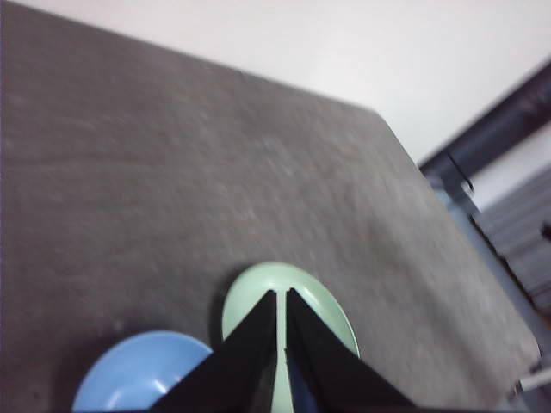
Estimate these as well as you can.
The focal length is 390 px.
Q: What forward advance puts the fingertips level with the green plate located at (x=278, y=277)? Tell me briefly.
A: 0.351 m along the approach axis.
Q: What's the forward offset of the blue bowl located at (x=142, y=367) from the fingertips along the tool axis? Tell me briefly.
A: 0.173 m or so.
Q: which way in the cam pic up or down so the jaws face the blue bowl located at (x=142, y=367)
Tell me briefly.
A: The answer is down.
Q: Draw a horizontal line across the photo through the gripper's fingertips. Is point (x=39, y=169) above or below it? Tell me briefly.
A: In the photo, point (x=39, y=169) is above the gripper's fingertips.
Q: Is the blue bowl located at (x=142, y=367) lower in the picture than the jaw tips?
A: Yep.
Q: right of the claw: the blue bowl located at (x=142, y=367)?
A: Nope.
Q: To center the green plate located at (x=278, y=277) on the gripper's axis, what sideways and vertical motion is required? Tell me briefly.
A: Move 0.006 m to the left and 0.201 m down.
